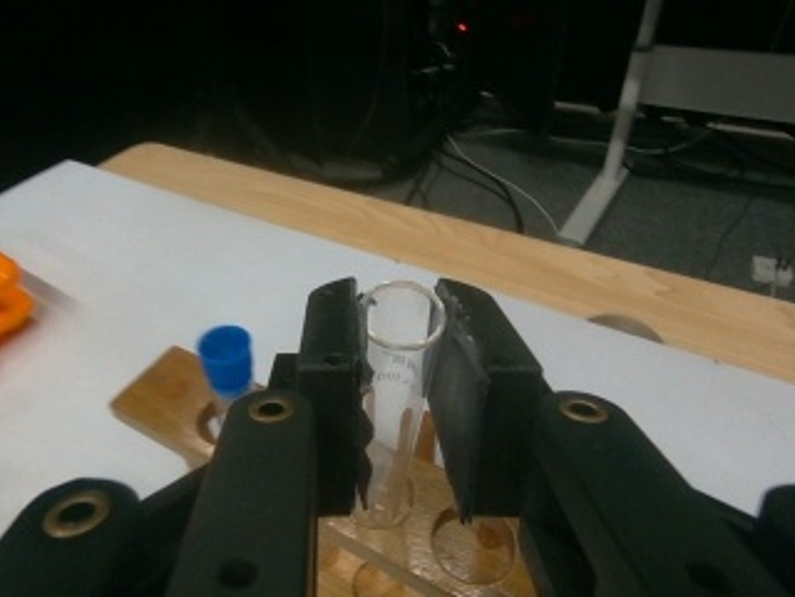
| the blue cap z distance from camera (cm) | 16 |
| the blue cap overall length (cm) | 2 |
